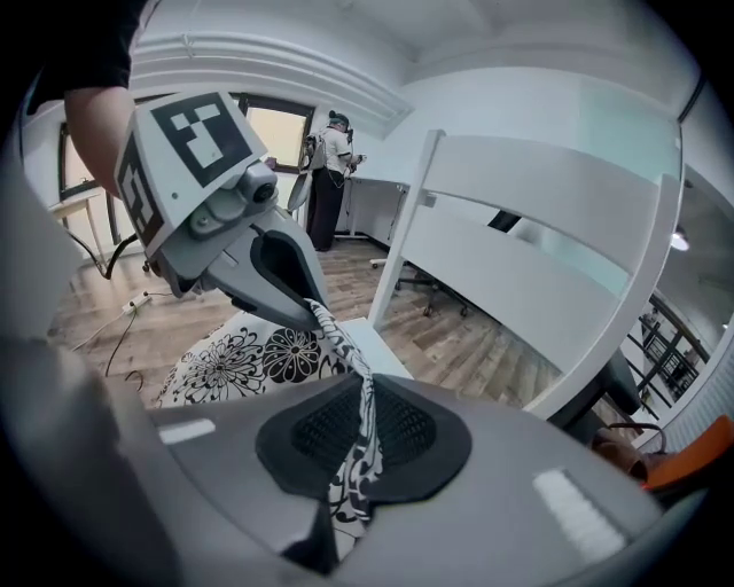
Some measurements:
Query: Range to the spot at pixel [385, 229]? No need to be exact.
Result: 239 cm.
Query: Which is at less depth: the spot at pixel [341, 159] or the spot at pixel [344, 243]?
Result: The spot at pixel [341, 159].
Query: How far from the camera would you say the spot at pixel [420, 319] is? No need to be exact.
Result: 123 cm.
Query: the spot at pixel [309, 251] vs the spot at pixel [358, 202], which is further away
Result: The spot at pixel [358, 202].
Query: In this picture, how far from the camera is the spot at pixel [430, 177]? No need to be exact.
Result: 25 cm.
